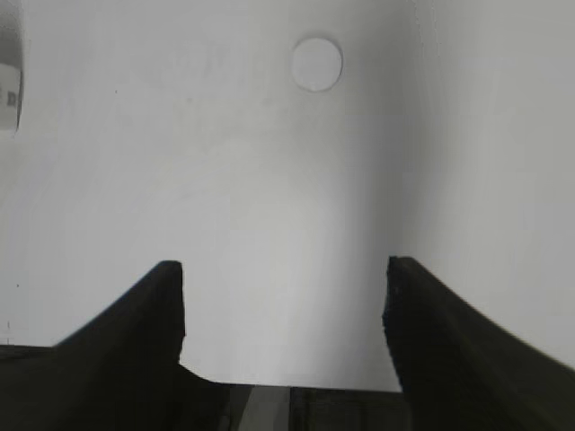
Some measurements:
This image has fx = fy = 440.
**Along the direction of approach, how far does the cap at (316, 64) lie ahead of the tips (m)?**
0.248 metres

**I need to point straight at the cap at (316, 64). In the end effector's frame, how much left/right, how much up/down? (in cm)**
right by 2.9 centimetres / up by 2.8 centimetres

